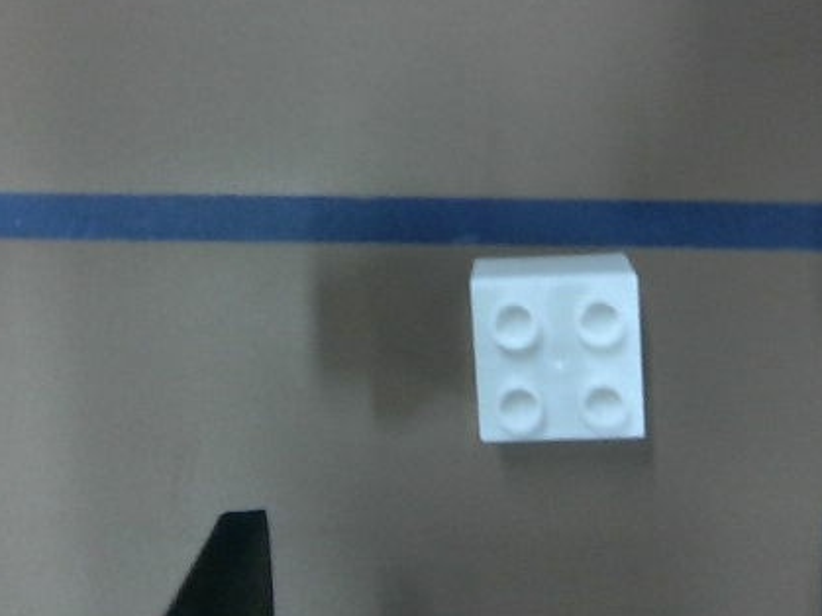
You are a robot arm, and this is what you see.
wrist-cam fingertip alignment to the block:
right: 0 cm and up: 2 cm
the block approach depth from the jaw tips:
2 cm
